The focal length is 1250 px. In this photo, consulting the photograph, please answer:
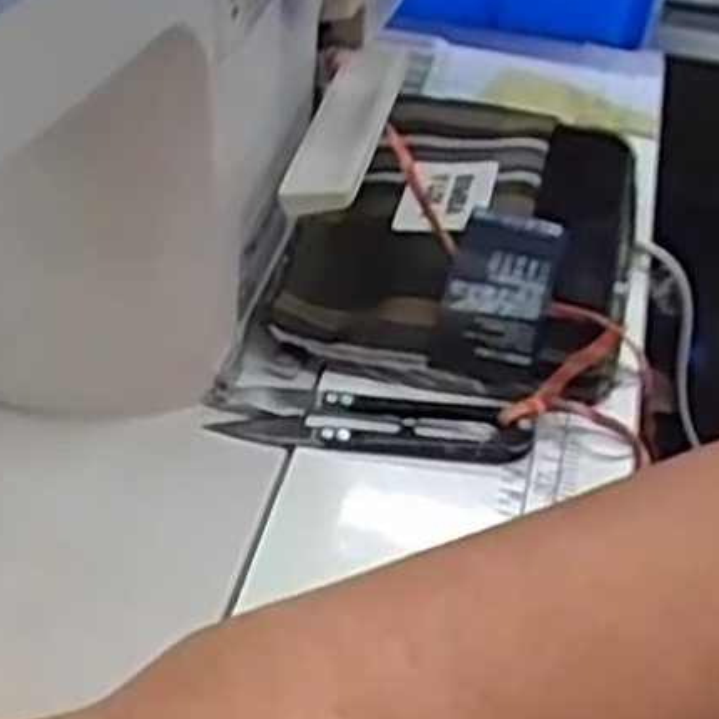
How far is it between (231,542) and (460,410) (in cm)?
9.0

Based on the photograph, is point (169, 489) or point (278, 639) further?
point (169, 489)

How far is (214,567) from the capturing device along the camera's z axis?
14.33 inches

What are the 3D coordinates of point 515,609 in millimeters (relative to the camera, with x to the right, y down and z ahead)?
(34, 55, 272)

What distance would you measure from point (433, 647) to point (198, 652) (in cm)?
5.1

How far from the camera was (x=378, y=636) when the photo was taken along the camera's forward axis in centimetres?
26.3

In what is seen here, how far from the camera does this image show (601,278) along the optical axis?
47.7cm

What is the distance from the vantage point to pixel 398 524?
40.0cm

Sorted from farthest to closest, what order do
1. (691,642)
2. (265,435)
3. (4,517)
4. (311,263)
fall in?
1. (311,263)
2. (265,435)
3. (4,517)
4. (691,642)

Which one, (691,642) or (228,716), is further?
(691,642)

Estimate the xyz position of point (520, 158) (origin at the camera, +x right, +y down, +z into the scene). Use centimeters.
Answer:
(6.6, -8.2, 51.4)

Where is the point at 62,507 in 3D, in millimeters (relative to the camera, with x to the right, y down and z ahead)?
(-88, 44, 367)

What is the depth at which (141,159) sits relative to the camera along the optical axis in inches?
13.76

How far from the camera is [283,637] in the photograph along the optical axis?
0.262 meters

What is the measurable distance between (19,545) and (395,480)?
11.7 cm

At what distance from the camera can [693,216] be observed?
1.108 m

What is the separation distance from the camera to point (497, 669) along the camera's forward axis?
0.263 meters

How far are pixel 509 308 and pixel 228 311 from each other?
0.313ft

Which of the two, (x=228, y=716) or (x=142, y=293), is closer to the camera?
(x=228, y=716)

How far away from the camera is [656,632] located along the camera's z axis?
0.902 ft

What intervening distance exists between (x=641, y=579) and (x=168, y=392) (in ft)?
0.606

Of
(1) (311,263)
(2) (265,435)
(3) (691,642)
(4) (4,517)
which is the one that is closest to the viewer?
(3) (691,642)
